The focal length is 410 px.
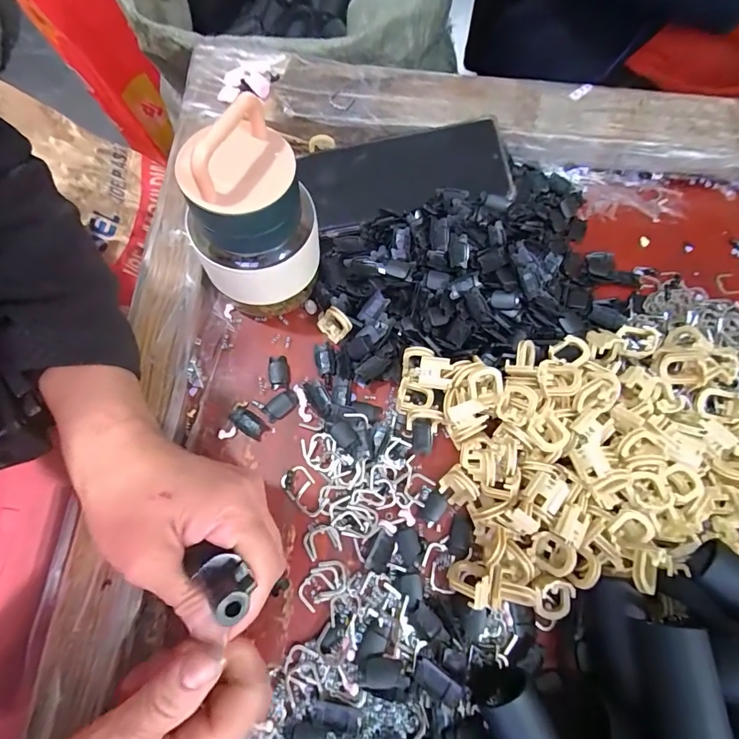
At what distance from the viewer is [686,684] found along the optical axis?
192 millimetres

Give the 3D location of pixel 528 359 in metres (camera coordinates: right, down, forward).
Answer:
(0.109, -0.007, 0.281)

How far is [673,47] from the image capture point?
39.7 centimetres

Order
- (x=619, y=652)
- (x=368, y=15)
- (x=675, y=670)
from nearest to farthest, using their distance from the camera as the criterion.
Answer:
1. (x=675, y=670)
2. (x=619, y=652)
3. (x=368, y=15)

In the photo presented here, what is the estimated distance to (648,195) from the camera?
0.360 m

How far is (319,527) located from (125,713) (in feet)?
0.400

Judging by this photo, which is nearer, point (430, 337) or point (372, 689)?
point (372, 689)

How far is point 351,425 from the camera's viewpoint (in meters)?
0.272

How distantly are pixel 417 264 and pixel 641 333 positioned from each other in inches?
6.39

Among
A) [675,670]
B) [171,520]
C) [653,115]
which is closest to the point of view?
[171,520]

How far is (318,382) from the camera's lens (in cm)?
28.7

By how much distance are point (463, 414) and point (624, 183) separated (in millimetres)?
278

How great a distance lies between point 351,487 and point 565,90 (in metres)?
0.370

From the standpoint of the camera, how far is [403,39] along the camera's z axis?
0.400 m

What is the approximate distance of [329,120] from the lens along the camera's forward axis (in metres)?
0.333

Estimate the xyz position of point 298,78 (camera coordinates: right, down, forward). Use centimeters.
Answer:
(-5.9, -24.3, 34.2)

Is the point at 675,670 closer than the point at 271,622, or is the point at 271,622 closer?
the point at 675,670

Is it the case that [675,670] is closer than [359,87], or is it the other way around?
[675,670]

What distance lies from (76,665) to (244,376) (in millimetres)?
179

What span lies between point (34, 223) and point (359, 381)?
8.07 inches

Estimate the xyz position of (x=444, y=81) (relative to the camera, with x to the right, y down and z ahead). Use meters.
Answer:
(0.062, -0.241, 0.342)

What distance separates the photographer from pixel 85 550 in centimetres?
22.8

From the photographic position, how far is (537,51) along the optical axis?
47.0cm
